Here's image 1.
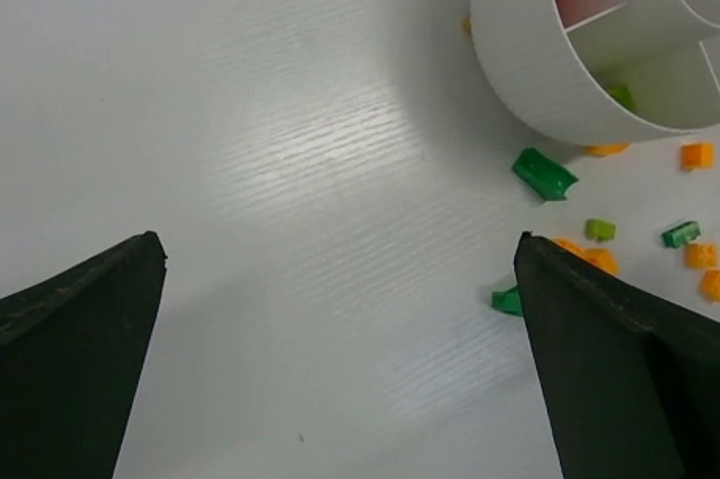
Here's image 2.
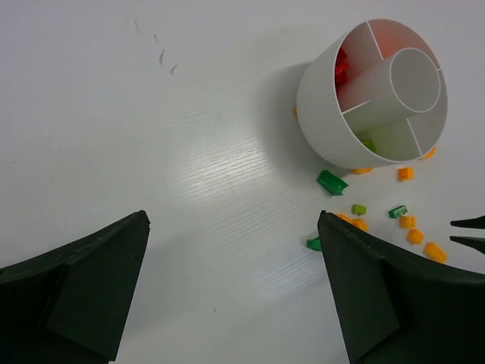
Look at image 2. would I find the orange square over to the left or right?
right

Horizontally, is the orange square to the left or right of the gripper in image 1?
right

